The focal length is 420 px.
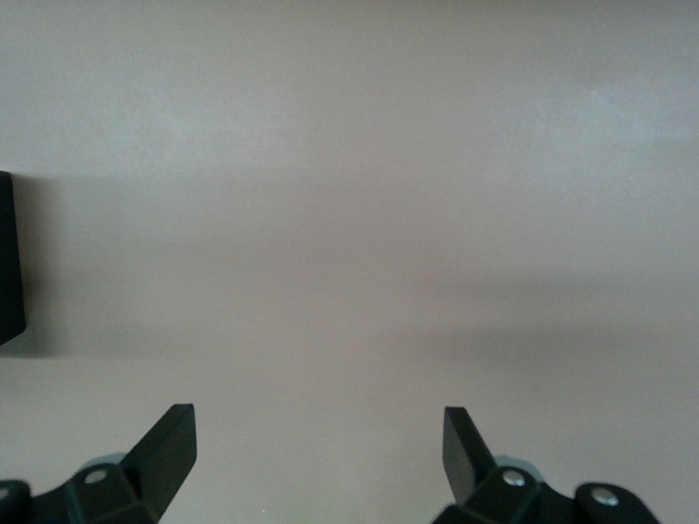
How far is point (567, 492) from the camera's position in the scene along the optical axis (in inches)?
24.61

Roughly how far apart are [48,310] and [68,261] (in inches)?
3.07

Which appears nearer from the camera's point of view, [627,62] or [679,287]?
[627,62]

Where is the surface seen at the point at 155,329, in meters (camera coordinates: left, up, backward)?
(0.274, -0.091, -0.587)

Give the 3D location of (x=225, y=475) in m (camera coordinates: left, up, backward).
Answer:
(0.189, -0.316, -0.625)

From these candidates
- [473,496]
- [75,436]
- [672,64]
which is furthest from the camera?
[75,436]

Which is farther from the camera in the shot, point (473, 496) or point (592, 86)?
point (592, 86)

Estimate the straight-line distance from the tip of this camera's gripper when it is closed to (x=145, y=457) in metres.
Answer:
0.067

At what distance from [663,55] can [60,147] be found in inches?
30.51

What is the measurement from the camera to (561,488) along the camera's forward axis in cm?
62.0

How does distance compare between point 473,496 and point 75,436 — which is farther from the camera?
point 75,436

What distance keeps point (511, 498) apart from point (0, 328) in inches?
25.54

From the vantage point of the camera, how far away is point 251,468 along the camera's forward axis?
62.3 centimetres

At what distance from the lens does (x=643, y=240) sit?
0.560m

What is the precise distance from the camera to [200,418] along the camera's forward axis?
0.608m

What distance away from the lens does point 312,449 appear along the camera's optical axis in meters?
0.617

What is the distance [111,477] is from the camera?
108 mm

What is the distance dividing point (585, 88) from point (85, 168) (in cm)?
65.2

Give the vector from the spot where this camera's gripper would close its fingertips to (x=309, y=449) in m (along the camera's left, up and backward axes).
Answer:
(0.052, -0.212, -0.453)

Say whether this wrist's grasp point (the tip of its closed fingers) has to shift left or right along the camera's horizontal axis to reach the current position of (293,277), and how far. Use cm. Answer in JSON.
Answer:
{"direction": "left", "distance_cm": 6.9}

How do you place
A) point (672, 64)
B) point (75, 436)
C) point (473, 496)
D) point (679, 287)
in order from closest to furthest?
point (473, 496)
point (672, 64)
point (679, 287)
point (75, 436)

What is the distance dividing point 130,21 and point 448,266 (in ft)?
1.672

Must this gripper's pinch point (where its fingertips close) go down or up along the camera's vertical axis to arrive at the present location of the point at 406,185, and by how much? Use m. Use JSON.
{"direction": "up", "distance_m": 0.162}

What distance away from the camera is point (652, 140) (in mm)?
538

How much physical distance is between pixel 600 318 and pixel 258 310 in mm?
472

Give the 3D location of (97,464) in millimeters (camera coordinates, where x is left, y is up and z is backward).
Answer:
(85, -67, -140)

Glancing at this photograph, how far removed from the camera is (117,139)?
0.544 meters
